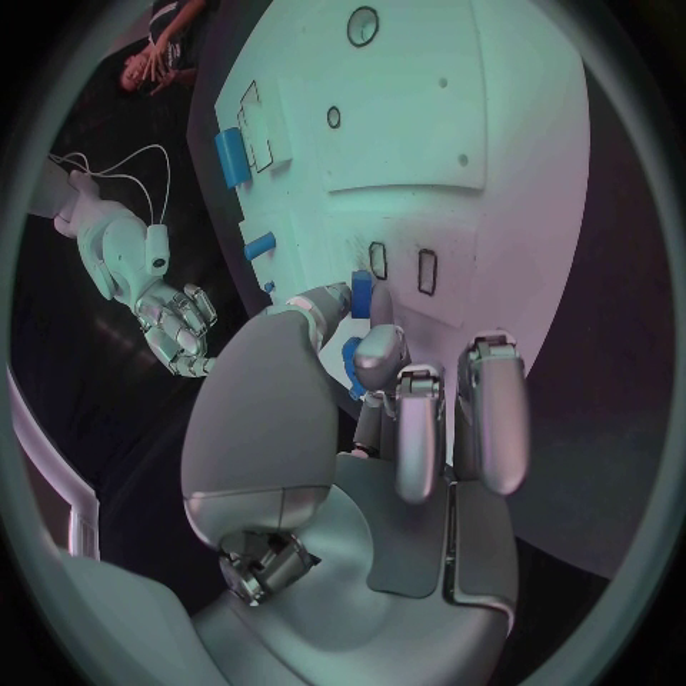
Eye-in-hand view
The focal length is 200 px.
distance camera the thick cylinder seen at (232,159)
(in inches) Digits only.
6.0

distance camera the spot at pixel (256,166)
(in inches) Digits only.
5.3

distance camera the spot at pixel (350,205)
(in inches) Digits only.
4.8

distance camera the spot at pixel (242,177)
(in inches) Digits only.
6.7

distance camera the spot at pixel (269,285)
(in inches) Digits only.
9.9

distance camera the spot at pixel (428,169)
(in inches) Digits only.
3.0

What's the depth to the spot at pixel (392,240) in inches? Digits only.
4.4

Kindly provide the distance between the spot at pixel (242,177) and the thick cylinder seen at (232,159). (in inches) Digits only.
0.8

